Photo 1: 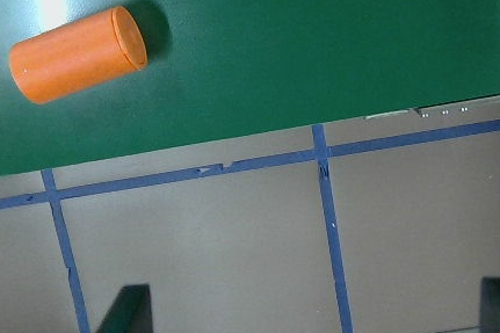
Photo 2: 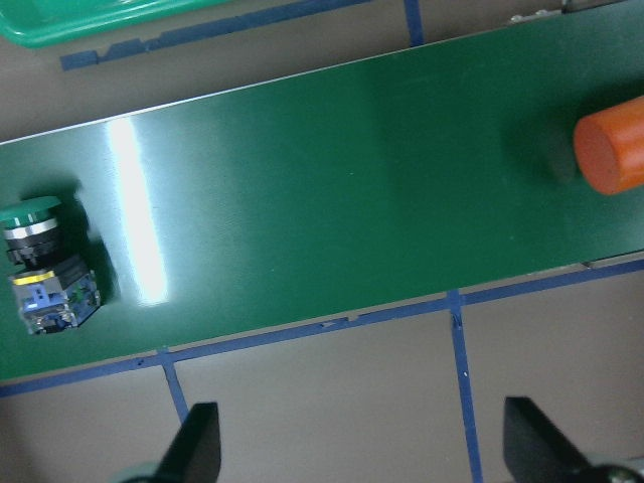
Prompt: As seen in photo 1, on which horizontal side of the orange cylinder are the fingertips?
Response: right

